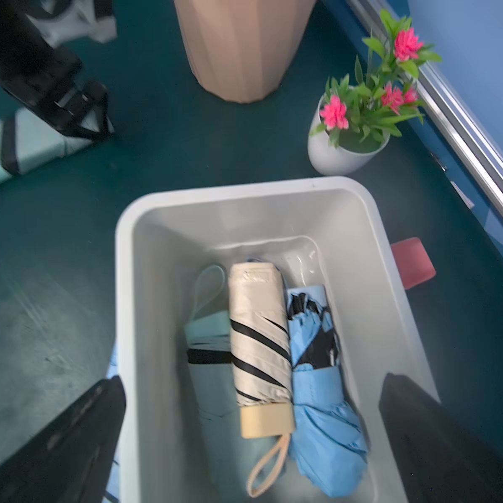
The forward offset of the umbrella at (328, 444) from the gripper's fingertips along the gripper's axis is 3.5 inches.
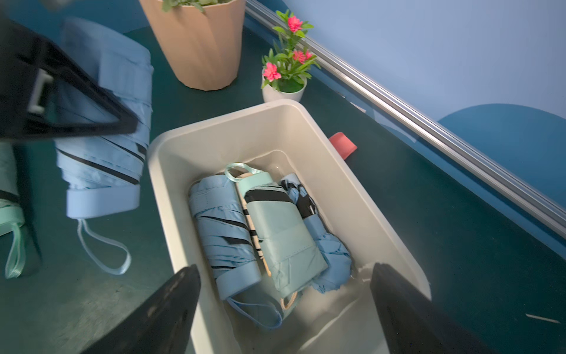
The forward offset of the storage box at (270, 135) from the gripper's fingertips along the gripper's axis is 10.6 inches.
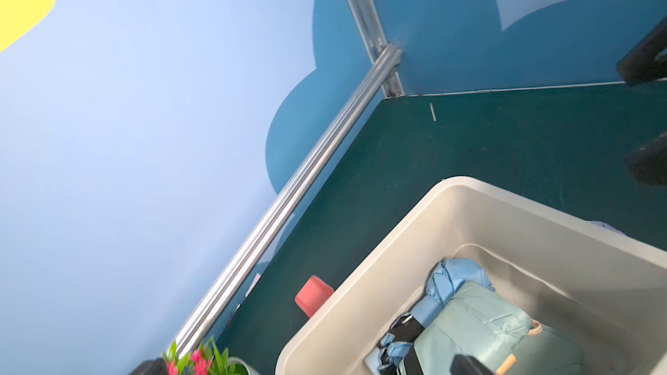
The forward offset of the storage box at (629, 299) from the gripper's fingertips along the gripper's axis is 4.7 inches.
